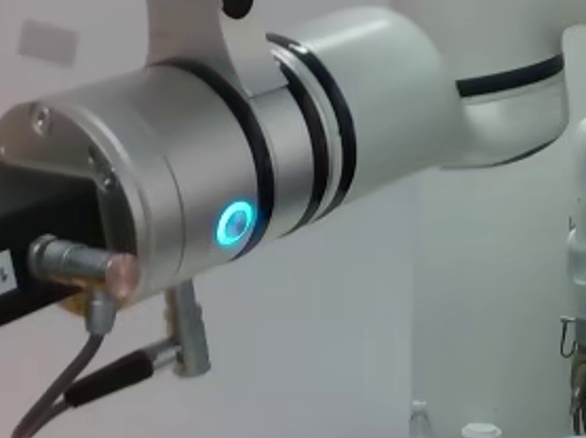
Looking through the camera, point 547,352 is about 2.69 m away.
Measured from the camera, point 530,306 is 2.67 m away.
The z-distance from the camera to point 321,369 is 0.73 m.
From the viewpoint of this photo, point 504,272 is 2.65 m away.
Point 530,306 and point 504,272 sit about 0.09 m from each other.
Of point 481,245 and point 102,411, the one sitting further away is point 481,245.
